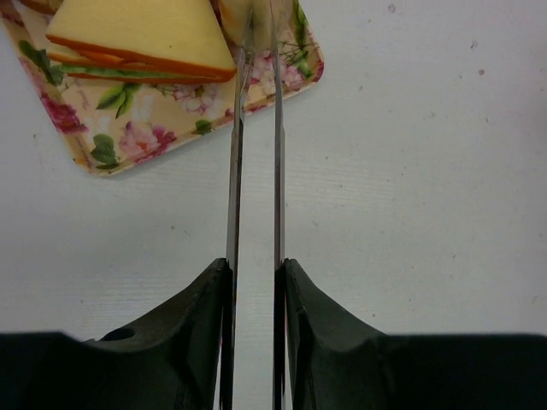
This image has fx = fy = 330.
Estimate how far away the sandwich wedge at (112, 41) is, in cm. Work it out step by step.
True size: about 10.9 cm
Edge pixels: (49, 41), (225, 41)
Size in pixels = 225 - 49 = 176 px
Distance from the camera = focal length * true size / size in pixels = 330 * 10.9 / 176 = 20.4 cm
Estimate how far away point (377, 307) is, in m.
0.300
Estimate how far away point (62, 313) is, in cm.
25.3
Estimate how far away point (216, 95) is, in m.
0.272
